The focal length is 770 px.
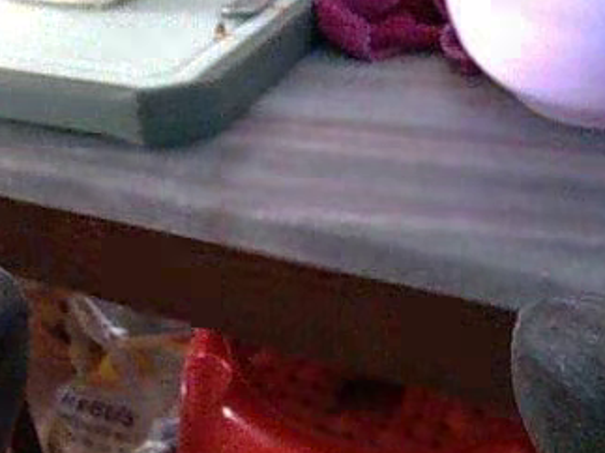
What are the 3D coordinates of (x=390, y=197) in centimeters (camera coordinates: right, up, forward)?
(2.8, 0.9, 25.5)

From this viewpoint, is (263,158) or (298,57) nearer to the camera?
(263,158)

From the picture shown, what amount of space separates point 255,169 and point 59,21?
13.4 cm

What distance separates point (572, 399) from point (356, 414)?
42.5 centimetres

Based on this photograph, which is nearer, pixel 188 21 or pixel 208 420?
pixel 188 21

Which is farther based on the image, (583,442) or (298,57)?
(298,57)

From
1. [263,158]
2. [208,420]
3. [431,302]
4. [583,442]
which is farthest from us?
[208,420]

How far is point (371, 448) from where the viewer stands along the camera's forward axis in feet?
1.576

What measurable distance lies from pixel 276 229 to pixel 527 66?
108 millimetres

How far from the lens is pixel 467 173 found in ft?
0.880

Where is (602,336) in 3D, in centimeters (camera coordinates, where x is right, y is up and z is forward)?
(3.3, -1.2, 8.7)

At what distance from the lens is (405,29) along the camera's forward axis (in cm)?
35.3

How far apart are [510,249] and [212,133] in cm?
11.8

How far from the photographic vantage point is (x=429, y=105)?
314mm

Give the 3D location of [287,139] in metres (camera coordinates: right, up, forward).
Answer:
(-0.006, 0.033, 0.289)

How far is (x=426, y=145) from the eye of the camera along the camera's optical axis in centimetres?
28.6

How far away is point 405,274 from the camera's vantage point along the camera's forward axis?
234 millimetres

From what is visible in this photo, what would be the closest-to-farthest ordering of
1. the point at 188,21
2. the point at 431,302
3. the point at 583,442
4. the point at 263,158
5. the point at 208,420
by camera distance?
the point at 583,442
the point at 431,302
the point at 263,158
the point at 188,21
the point at 208,420

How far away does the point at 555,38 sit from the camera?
0.852 ft

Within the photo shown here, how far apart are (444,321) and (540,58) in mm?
97

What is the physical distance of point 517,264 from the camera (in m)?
0.224

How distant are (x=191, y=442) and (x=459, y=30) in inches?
15.56

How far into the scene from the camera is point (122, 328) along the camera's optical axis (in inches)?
31.69
